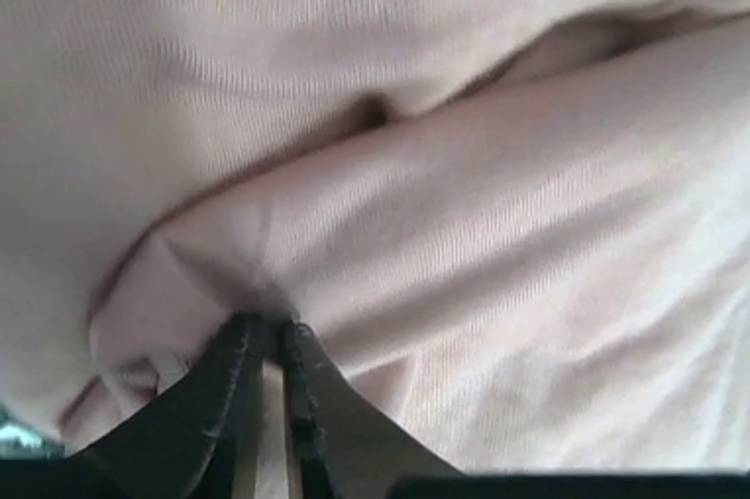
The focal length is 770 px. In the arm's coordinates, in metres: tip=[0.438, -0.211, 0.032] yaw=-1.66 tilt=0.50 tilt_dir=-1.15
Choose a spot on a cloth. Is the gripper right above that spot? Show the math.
Cloth: at (474, 112)
Spot straight below the gripper: (268, 338)
Gap right in the picture: about 0.038 m
Gap up in the picture: about 0.043 m
Picture right, in the arm's axes = (cos(yaw), sin(yaw)) = (cos(-1.66), sin(-1.66)) = (-0.089, -0.996)
Picture up, in the arm's axes = (-sin(yaw), cos(yaw)) = (0.996, -0.089)
Move = gap right * picture right + gap up * picture up = 0.038 * (-0.089, -0.996) + 0.043 * (0.996, -0.089) = (0.039, -0.042) m
Goal = tip + move = (0.438, -0.211) + (0.039, -0.042) = (0.477, -0.253) m
Length of the move = sqrt(0.039^2 + (-0.042)^2) = 0.057 m
Lined up (within 0.02 m)? 0.057 >= 0.02, so no
